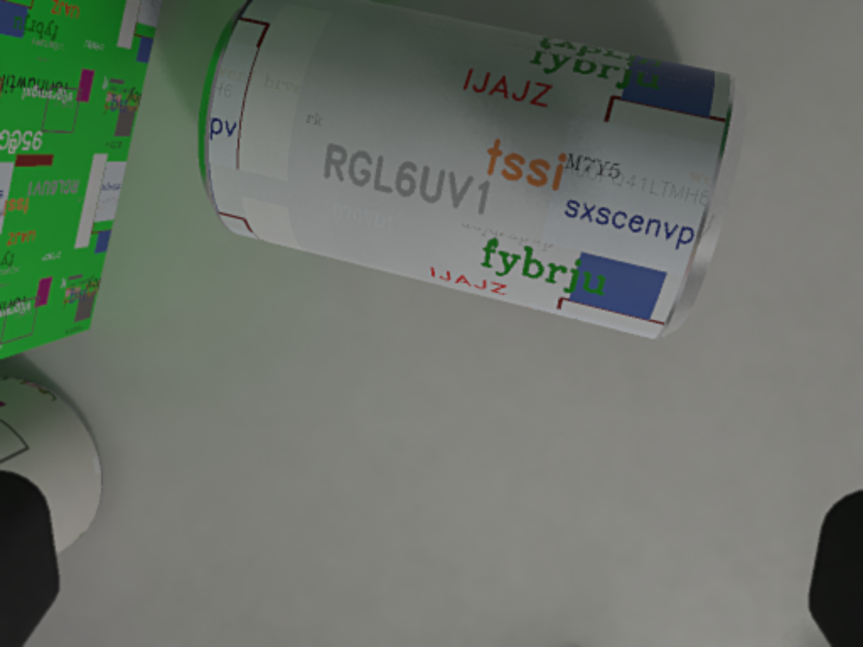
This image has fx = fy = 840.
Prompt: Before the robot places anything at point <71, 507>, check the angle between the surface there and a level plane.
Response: about 90°

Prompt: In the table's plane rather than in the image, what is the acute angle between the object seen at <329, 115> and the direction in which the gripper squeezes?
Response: about 11°

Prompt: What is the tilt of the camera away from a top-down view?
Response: about 16°

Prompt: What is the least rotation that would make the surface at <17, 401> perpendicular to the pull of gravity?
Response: about 90°

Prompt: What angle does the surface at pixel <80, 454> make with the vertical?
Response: about 0°

